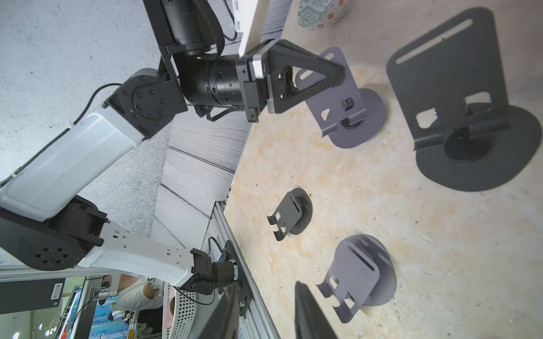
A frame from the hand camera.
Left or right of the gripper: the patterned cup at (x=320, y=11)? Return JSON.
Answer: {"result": "right"}
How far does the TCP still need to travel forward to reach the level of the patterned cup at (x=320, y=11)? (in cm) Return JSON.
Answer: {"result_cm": 36.8}
